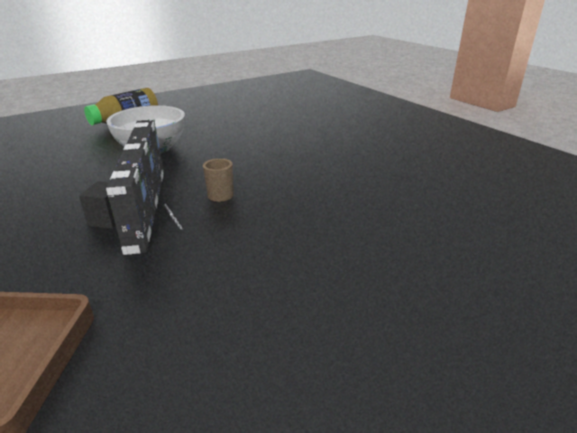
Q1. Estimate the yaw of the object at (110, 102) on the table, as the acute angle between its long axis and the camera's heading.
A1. 44°.

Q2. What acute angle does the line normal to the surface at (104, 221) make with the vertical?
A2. 90°.

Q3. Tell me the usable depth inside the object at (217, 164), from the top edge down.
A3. 1.2 in.

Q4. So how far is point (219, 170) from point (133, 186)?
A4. 4.5 in.

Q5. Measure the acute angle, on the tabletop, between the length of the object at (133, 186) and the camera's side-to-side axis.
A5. 81°.

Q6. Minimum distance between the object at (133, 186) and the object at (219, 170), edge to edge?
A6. 2.2 in.

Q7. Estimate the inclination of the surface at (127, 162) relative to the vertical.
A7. 90°.

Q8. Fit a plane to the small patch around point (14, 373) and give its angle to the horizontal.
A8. 0°.

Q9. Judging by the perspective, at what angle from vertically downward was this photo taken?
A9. 59°.

